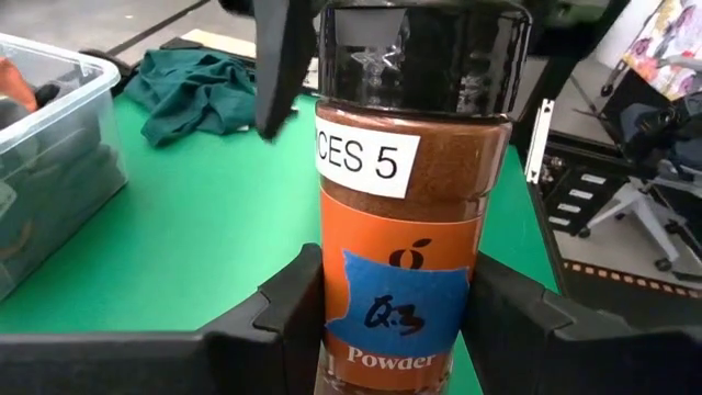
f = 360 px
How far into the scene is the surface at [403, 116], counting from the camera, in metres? 0.065 metres
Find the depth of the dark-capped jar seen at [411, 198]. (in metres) 0.069 metres
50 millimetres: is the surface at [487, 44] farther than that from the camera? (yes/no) Yes
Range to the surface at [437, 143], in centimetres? 6.4 centimetres
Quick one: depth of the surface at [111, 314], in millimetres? 338 millimetres
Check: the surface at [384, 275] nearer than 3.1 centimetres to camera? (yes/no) No
